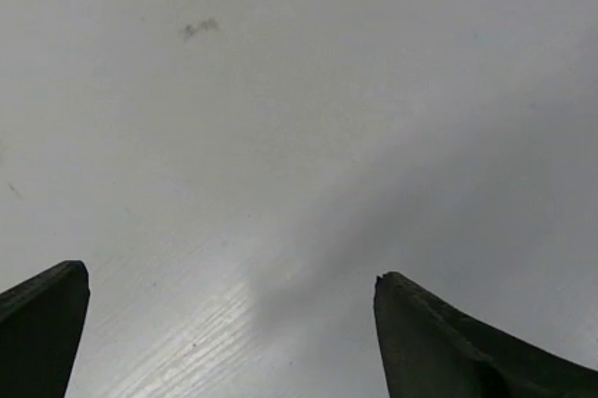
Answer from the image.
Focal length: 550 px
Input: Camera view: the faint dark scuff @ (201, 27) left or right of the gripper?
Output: Left.
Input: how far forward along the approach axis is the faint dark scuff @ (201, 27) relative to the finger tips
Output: The faint dark scuff @ (201, 27): 0.267 meters.
